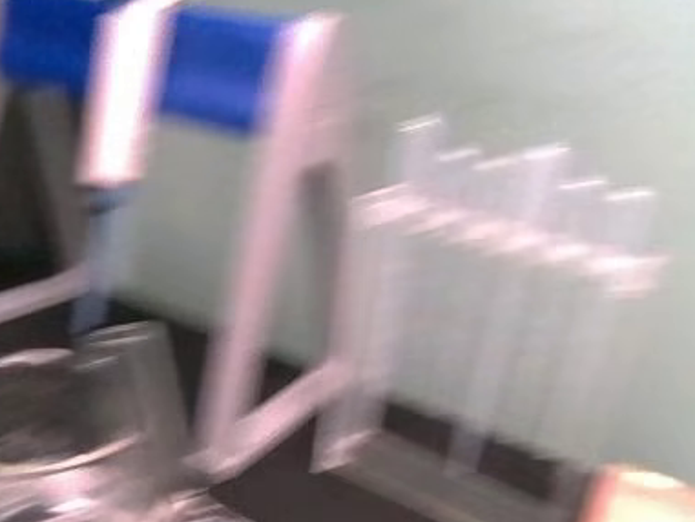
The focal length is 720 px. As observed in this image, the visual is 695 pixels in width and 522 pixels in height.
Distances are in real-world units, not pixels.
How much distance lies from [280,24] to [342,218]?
0.136m

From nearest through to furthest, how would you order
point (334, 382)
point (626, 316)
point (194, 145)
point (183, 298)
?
point (334, 382)
point (626, 316)
point (194, 145)
point (183, 298)

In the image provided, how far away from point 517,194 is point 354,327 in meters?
0.133

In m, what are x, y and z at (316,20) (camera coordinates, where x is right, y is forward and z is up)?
(-0.018, 0.419, 0.135)

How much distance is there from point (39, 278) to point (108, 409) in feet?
1.375

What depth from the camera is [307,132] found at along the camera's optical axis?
1.423 ft

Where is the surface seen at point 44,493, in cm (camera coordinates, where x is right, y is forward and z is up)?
(-12.1, 27.5, -9.3)

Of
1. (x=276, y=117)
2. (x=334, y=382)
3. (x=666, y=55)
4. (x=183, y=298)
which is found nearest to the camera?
(x=276, y=117)

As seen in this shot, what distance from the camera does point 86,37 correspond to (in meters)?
0.495

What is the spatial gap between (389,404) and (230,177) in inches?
20.28

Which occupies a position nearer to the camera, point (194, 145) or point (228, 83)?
point (228, 83)

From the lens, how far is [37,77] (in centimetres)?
52.0

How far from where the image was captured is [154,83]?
46.3 centimetres

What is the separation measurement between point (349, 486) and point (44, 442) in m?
0.198

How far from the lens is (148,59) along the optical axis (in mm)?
452

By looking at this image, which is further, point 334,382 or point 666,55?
point 666,55

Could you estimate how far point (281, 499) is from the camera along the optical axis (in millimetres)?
440

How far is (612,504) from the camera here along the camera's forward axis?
395 mm

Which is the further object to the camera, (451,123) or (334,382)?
(451,123)

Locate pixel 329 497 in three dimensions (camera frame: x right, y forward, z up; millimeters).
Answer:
(-12, 444, -150)

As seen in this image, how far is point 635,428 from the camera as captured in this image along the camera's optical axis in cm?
80.0

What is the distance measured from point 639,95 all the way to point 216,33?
1.455ft

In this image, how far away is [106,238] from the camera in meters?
0.480
